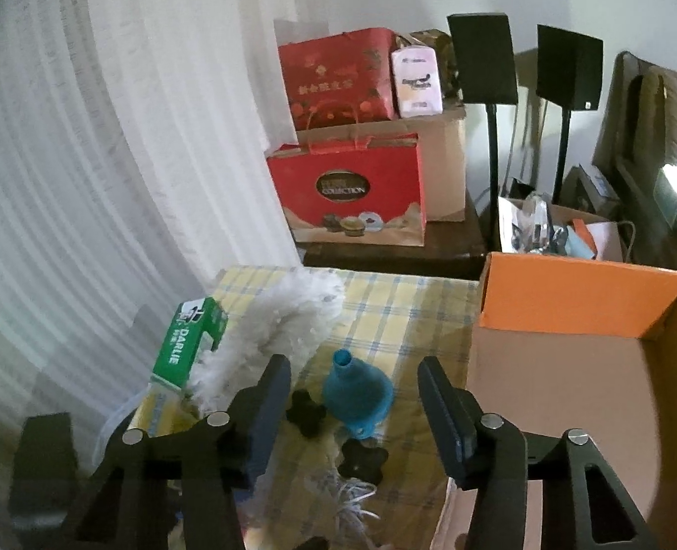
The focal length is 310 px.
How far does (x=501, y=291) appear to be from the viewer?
244mm

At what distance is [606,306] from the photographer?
20.7 centimetres

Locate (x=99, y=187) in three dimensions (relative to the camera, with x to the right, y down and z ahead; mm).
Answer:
(-335, -124, 315)

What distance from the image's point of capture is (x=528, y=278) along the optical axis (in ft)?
0.74

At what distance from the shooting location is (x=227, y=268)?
46.1 centimetres

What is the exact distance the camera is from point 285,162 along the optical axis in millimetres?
612

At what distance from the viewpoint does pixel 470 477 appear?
0.06 metres

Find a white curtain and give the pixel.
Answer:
(88, 175)

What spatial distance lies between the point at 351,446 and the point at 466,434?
0.17 m

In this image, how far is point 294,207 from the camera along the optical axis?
0.69 m

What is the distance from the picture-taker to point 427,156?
1.961 feet

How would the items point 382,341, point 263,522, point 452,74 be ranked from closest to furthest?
1. point 263,522
2. point 382,341
3. point 452,74

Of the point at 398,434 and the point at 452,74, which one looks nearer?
the point at 398,434

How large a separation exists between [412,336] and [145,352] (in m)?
0.49

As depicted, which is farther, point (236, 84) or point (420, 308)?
point (236, 84)

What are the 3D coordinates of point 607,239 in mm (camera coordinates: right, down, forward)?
(634, -91, 509)

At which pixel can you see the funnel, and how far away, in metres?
(355, 393), 0.228 metres

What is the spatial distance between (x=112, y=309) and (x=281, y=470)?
399 millimetres

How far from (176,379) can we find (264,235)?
35.3 cm
